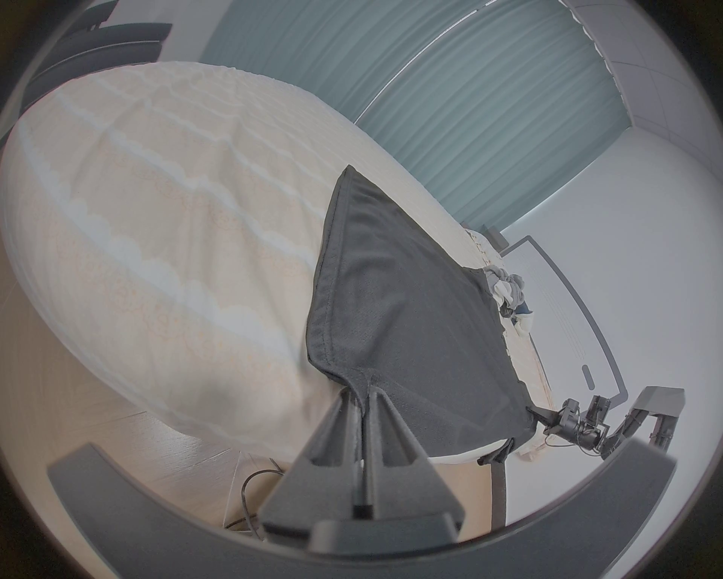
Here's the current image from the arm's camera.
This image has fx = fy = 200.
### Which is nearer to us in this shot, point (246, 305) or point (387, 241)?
point (246, 305)

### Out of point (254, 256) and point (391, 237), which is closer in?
point (254, 256)

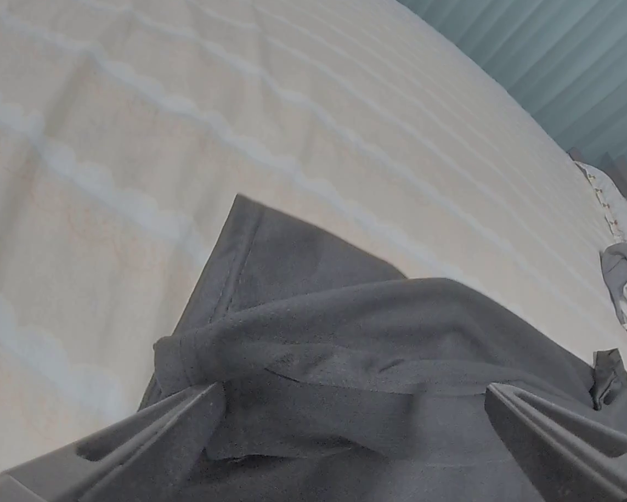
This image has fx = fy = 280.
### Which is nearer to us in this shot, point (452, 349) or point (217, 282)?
point (217, 282)

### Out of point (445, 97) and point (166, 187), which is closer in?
point (166, 187)

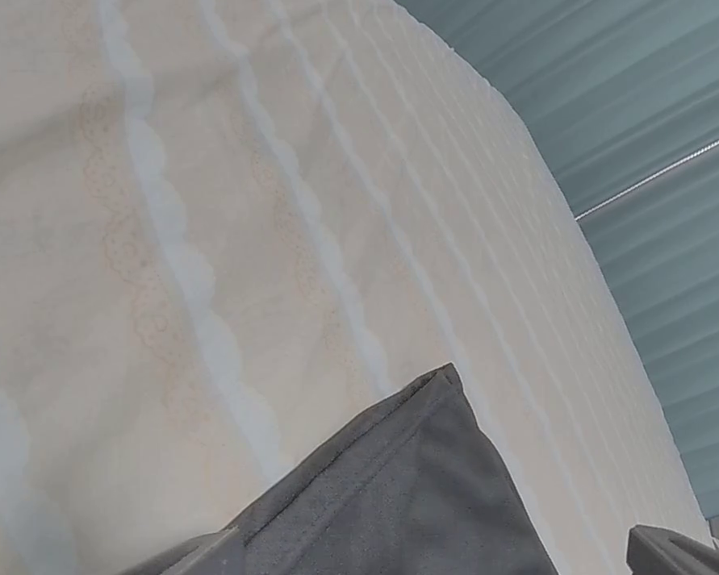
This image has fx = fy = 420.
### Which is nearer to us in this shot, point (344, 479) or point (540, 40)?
point (344, 479)

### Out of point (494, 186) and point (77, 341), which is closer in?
point (77, 341)

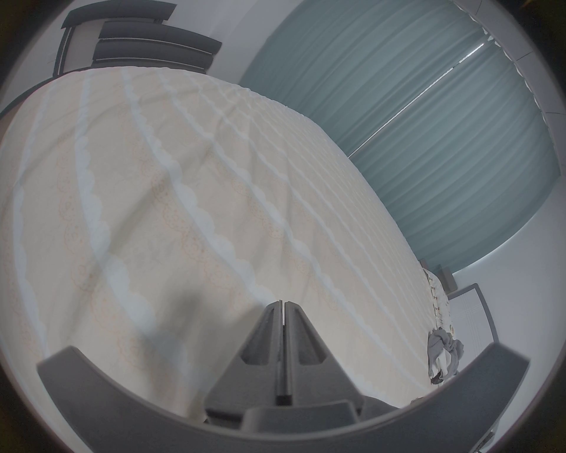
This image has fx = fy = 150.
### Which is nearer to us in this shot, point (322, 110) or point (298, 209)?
point (298, 209)

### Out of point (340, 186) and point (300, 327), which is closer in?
point (300, 327)

